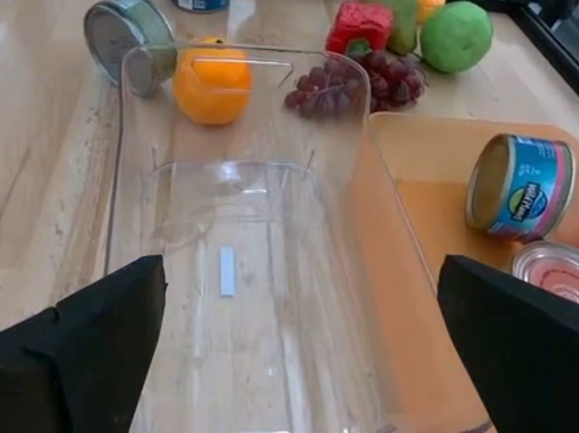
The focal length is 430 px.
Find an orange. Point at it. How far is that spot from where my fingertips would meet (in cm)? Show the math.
Where the fingertips would meet: pixel (301, 269), depth ≈ 10.9 cm
Orange: pixel (210, 82), depth ≈ 35.0 cm
Ahead = object depth - fingertip depth = 35.0 - 10.9 = 24.1 cm
Right of the fingertips ≈ -5.1 cm
Down from the fingertips ≈ -11.2 cm
Total distance = sqrt(ahead^2 + right^2 + down^2) = sqrt(24.1^2 + (-5.1)^2 + (-11.2)^2) = 27.1 cm
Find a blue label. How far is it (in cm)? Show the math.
Location: (528, 210)
Edge pixels: (519, 237), (545, 140)
Span in the image = sqrt((545 - 519)^2 + (237 - 140)^2) = 100 px
Physical span ≈ 7.3 cm
Distance from the camera = focal length * physical span / span in the image = 430 * 7.3 / 100 = 31.4 cm
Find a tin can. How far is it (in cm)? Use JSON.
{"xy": [551, 266], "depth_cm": 29.9}
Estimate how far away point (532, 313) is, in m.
0.073
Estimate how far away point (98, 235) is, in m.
0.305
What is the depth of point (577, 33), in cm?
265.8
